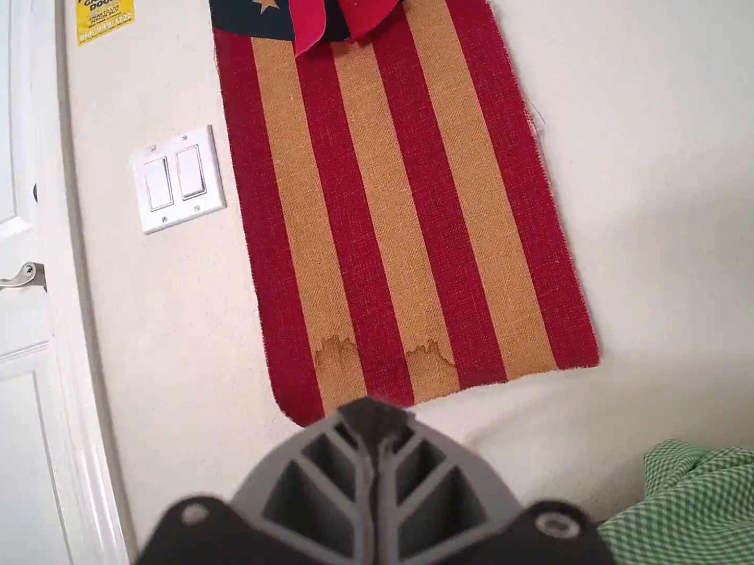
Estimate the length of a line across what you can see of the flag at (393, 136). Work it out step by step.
Actual span ≈ 34.2 cm
Edges: (236, 184), (522, 97)
Span in the image = √((522 - 236)² + (184 - 97)²) = 299 px
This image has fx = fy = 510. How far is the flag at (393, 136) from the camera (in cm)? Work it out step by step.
Depth = focal length × actual span / span in the image = 510 × 34.2 / 299 = 58.3 cm
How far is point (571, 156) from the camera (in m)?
0.539
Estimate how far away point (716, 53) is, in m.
0.520
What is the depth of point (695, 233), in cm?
50.4
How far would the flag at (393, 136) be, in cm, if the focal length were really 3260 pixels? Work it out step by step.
Depth = focal length × actual span / span in the image = 3260 × 34.2 / 299 = 372.9 cm
